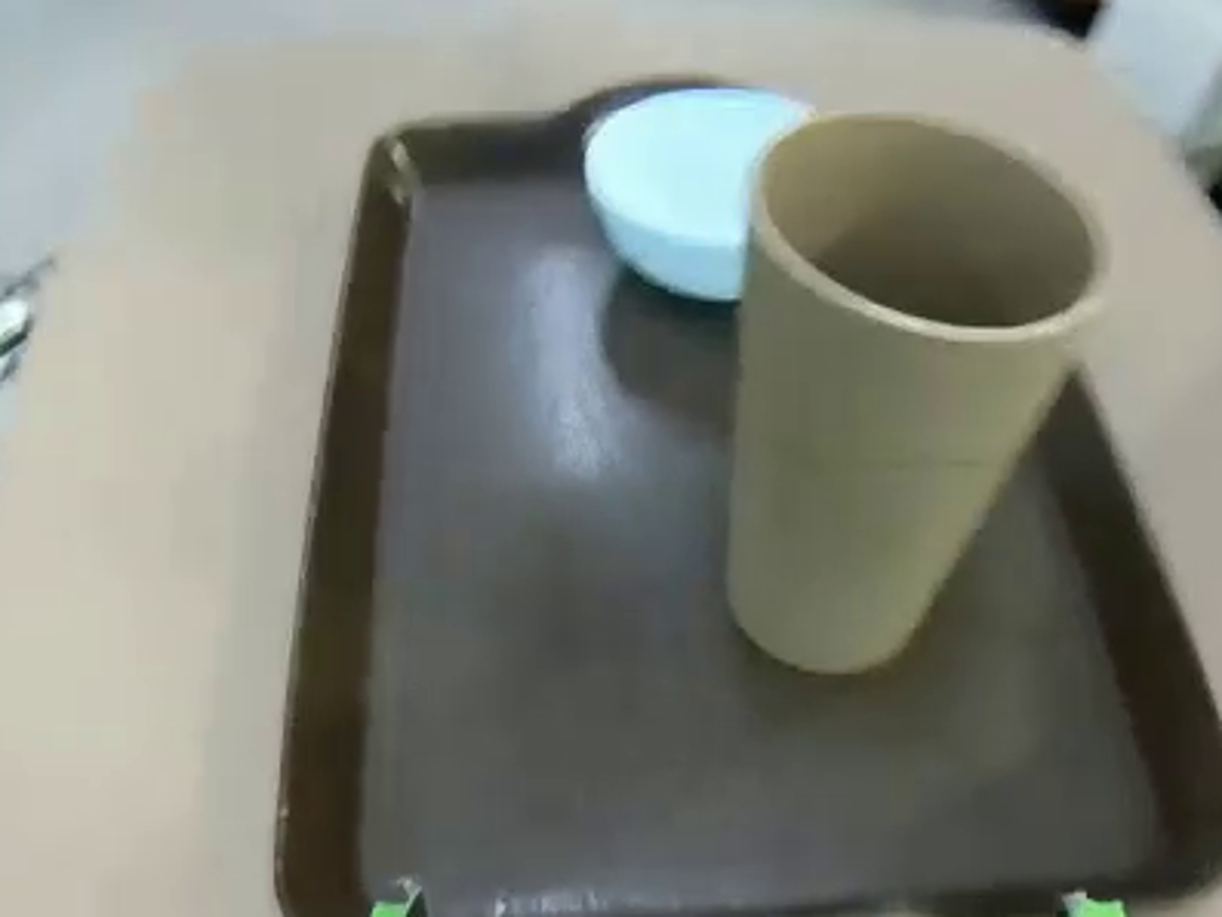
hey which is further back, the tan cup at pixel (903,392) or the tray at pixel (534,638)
The farther one is the tray.
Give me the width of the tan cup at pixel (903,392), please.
About 7.5 cm across.
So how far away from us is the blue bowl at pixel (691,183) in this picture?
Estimated at 43.7 cm.
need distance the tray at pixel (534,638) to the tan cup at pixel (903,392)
Estimated: 16.6 cm.
